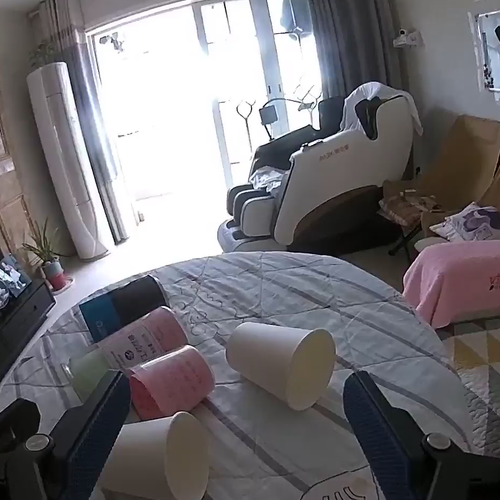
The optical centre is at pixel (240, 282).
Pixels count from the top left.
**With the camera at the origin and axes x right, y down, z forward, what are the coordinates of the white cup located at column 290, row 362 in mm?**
(42, 56, 253)

